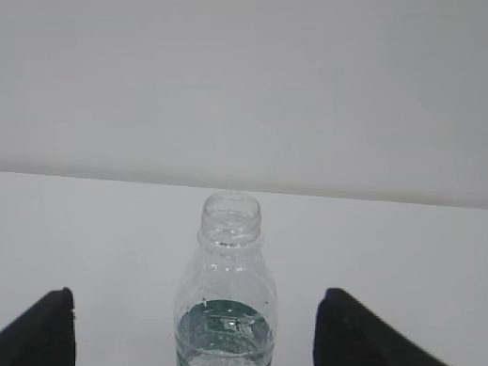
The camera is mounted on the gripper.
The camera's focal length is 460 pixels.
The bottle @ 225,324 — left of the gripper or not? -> no
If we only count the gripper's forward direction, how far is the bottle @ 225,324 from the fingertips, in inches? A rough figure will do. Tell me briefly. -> 4 inches.
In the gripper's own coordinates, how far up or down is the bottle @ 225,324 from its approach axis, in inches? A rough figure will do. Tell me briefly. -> Move 3 inches down.
